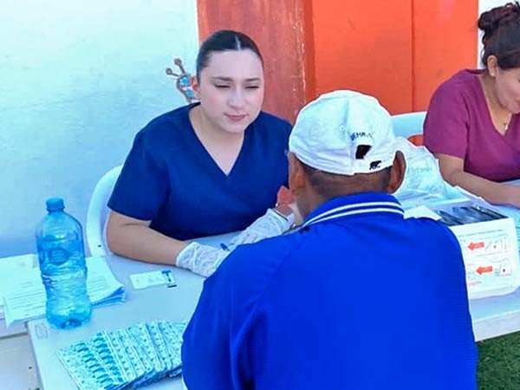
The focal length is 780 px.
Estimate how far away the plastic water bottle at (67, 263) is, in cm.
155.5
